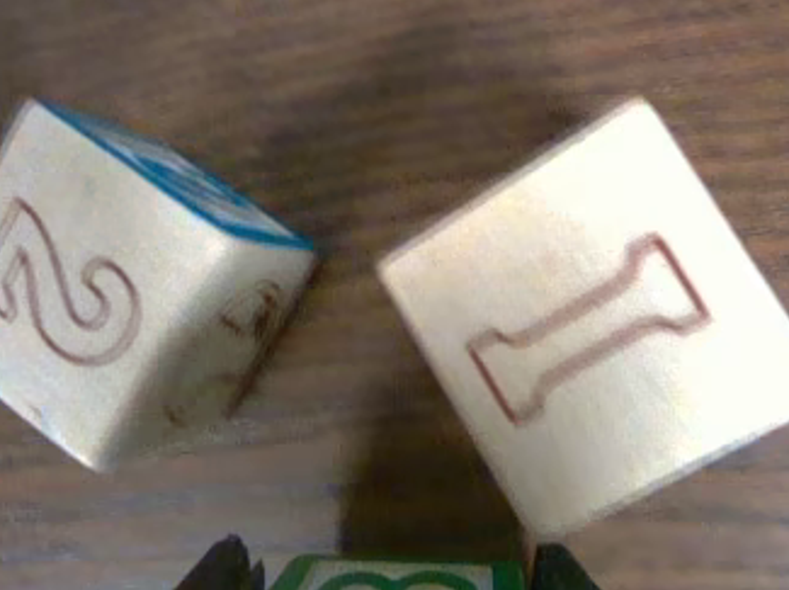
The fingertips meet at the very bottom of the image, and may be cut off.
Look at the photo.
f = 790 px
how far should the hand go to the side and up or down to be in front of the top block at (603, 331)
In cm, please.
right: 2 centimetres, up: 4 centimetres
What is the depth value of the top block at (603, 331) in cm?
approx. 7 centimetres
